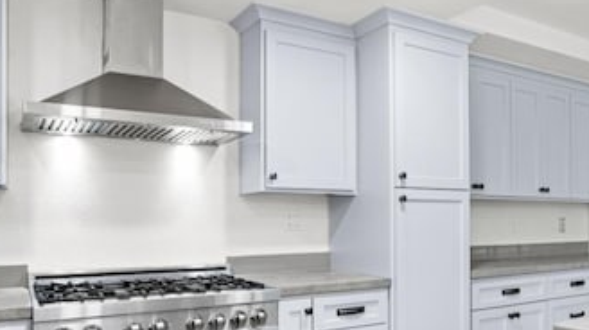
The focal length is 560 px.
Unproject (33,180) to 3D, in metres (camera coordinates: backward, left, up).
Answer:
(-2.78, 1.17, -0.08)

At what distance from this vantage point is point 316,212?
3.36 m

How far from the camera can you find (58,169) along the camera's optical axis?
2828 mm

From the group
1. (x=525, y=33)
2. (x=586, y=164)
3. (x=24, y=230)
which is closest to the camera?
(x=24, y=230)

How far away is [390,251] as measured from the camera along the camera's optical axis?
2836 millimetres

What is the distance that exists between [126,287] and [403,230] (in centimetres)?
135

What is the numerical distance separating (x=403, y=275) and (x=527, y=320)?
1.10 m

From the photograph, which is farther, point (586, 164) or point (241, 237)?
point (586, 164)

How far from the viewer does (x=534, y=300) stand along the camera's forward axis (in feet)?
11.0

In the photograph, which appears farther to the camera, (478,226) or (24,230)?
(478,226)

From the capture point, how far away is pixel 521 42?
11.2 feet

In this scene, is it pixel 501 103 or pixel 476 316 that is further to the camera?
pixel 501 103

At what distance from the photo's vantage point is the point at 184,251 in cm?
301

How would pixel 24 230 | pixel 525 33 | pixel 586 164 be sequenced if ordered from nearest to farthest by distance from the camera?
1. pixel 24 230
2. pixel 525 33
3. pixel 586 164

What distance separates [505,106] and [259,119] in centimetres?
188

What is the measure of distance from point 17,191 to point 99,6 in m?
0.96

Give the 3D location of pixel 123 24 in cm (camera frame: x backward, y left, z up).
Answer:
(-282, 76, 63)

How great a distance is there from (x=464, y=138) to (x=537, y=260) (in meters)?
1.44

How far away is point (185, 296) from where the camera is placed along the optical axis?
2357 mm

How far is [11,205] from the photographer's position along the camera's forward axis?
2728 millimetres

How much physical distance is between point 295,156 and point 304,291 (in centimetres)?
74

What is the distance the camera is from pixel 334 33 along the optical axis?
10.3ft

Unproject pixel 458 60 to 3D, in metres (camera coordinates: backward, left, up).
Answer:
(-3.16, -0.94, 0.59)
